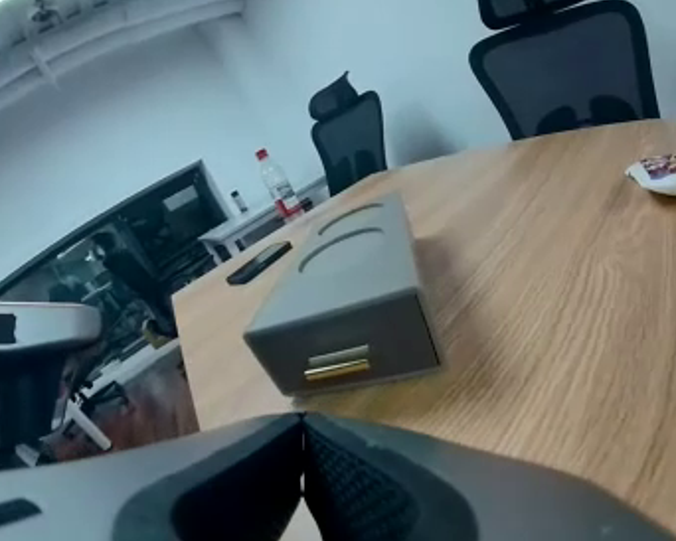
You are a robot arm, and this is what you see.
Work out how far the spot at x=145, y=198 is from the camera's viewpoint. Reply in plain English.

I'd say 2.34 meters.

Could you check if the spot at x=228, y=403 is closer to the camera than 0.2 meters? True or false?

false

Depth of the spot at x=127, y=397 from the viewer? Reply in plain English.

1.98 meters, roughly.

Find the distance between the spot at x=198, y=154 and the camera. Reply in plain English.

About 2.49 meters from the camera.

